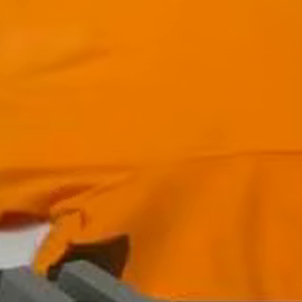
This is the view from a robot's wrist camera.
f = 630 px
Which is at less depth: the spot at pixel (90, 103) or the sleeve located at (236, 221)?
The sleeve located at (236, 221).

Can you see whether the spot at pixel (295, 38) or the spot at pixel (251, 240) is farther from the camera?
The spot at pixel (295, 38).

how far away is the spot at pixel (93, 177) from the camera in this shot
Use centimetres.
32.3 centimeters.

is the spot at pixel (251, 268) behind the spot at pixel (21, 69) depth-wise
No.

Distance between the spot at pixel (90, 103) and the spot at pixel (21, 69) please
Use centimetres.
7.2 centimeters.

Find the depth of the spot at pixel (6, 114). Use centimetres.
38.6 centimeters.

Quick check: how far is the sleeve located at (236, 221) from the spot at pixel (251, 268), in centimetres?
2.8 centimeters.

